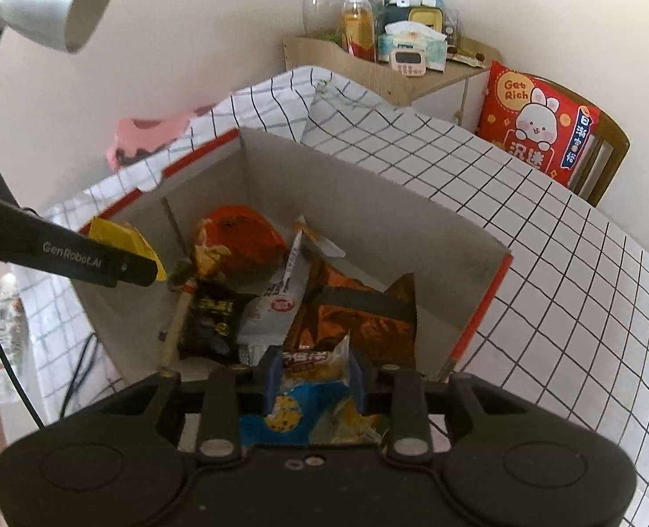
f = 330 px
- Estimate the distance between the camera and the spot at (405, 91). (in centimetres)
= 53.5
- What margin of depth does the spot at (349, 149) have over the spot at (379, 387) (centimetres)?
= 37.1
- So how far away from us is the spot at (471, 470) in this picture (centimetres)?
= 4.6
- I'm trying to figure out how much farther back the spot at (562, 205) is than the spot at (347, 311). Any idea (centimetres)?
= 16.2
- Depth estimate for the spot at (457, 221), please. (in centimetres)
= 21.4
